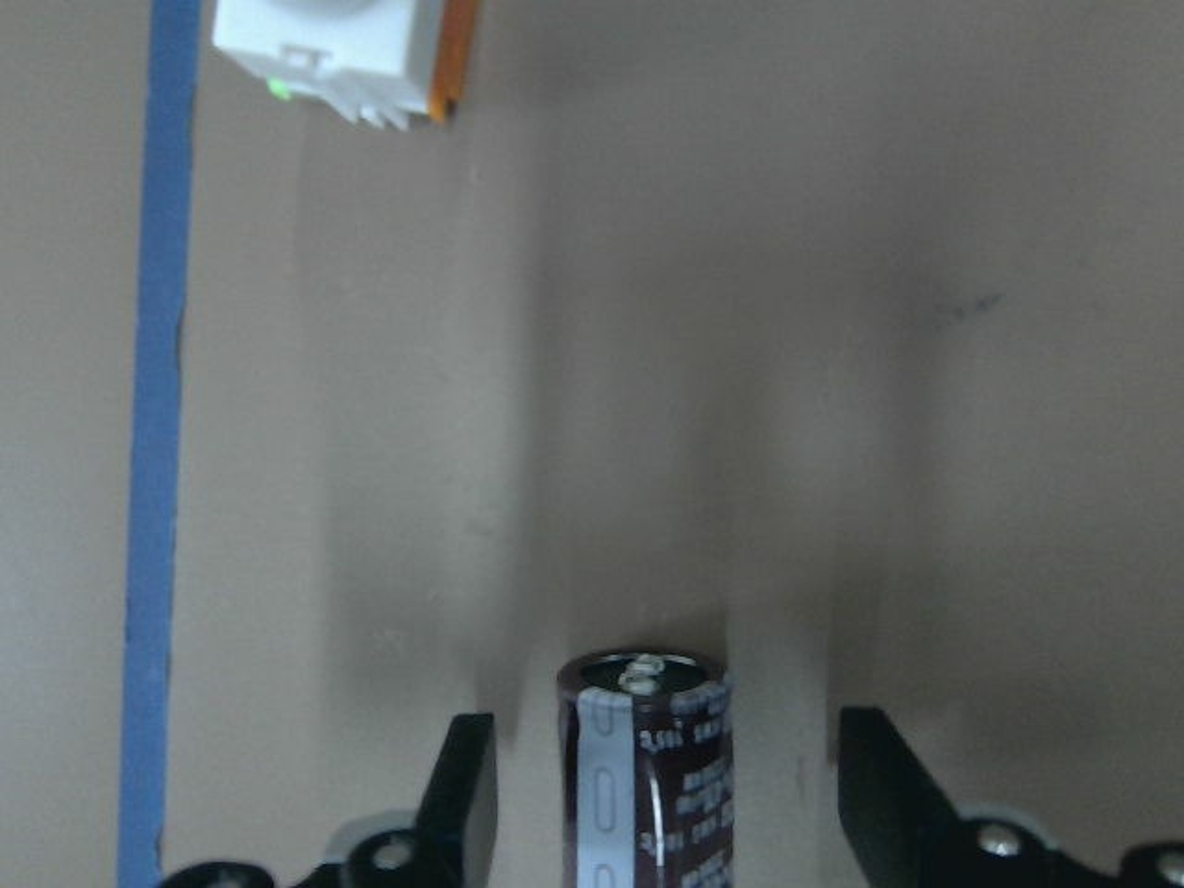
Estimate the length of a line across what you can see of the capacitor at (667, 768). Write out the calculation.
Actual size ≈ 2.7 cm
Endpoints: (565, 772), (731, 767)
Size in pixels = √((731 - 565)² + (772 - 767)²) = 166 px
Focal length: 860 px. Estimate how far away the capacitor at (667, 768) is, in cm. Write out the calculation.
Distance = focal length · actual size / size in pixels = 860 · 2.7 / 166 = 14.0 cm
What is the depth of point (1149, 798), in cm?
15.6
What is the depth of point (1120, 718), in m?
0.156
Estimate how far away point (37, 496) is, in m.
0.171
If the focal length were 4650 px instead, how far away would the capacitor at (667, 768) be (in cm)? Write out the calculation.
Distance = focal length · actual size / size in pixels = 4650 · 2.7 / 166 = 75.6 cm
